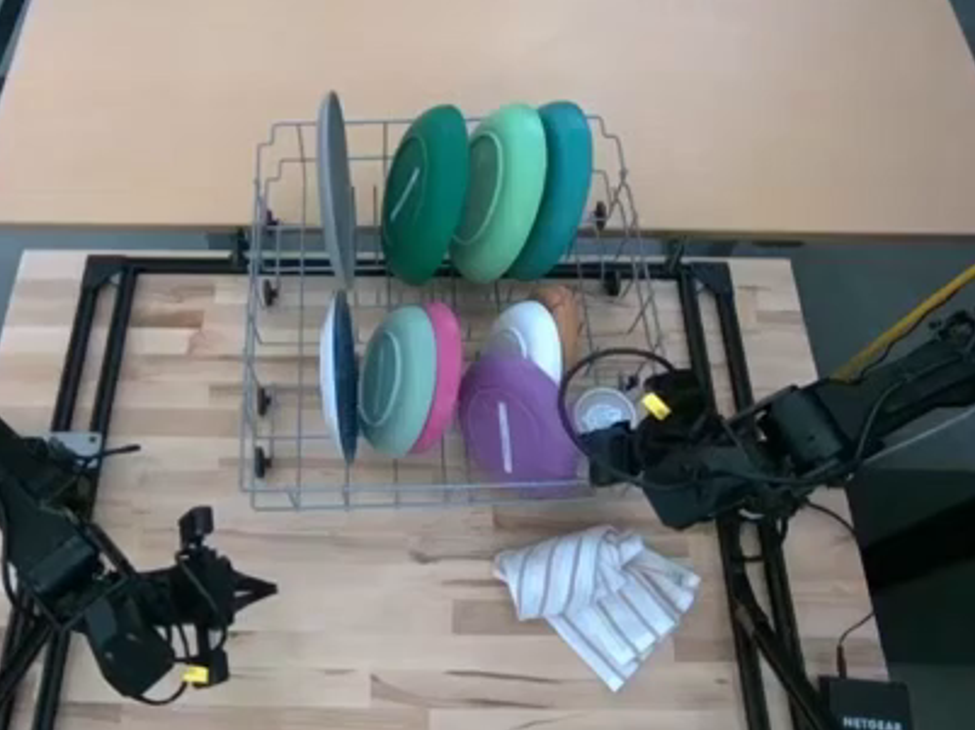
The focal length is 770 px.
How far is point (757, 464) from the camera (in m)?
0.66
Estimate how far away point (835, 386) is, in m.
0.66
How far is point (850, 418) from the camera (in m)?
0.64
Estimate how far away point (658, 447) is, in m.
0.76
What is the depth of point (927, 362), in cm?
67.1
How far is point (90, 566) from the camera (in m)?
0.71
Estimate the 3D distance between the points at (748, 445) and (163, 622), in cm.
57.3
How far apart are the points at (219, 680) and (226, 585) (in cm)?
9.7
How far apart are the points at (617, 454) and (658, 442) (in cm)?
5.5
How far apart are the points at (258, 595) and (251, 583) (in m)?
0.02
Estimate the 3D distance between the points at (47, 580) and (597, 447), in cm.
51.8
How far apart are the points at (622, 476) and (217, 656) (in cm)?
43.6
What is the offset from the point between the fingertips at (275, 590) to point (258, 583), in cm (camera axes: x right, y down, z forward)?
-1.5, -1.3, -1.9
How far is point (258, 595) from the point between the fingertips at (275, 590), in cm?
2.8
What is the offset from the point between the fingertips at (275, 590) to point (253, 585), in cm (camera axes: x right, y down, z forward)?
-2.0, -1.2, -2.4
